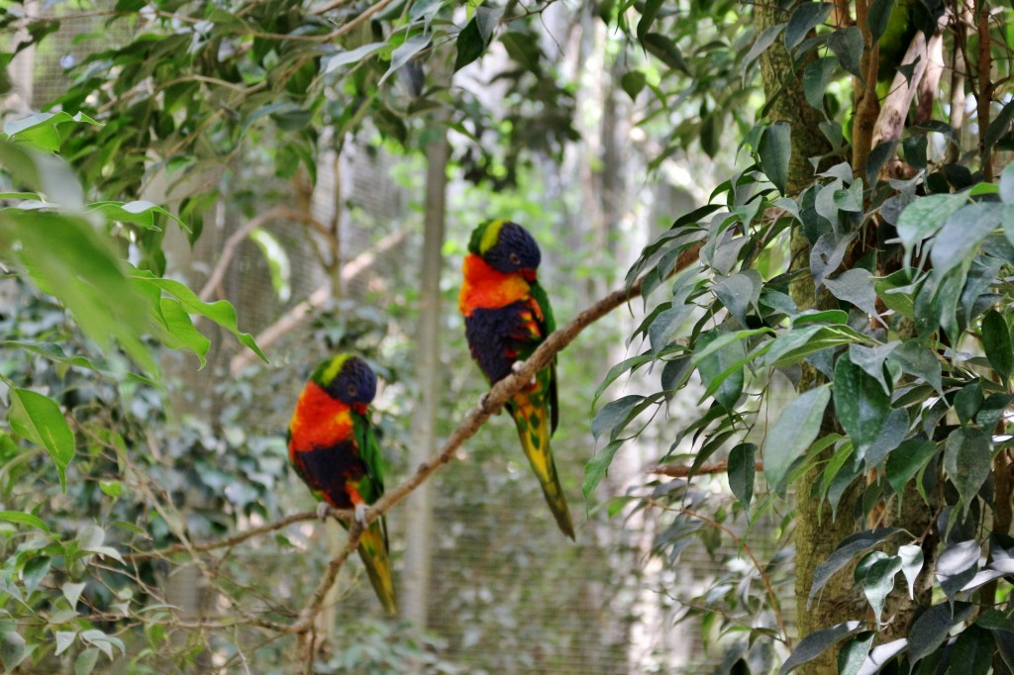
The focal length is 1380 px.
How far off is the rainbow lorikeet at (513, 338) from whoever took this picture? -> Close to 1103 mm.
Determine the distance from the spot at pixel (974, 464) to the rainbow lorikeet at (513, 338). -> approx 542 mm
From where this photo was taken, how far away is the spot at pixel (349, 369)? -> 1101 mm.
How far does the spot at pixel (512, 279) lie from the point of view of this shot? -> It's 1095 mm away.
